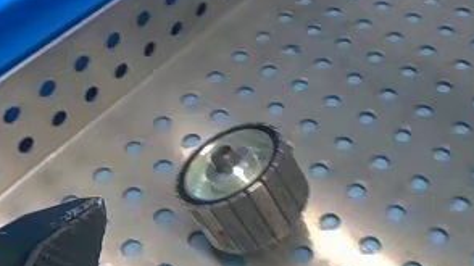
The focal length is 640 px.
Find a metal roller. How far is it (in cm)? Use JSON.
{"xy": [244, 187], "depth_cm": 19.3}
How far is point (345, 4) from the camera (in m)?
0.302
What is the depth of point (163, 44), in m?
0.273
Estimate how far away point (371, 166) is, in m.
0.239
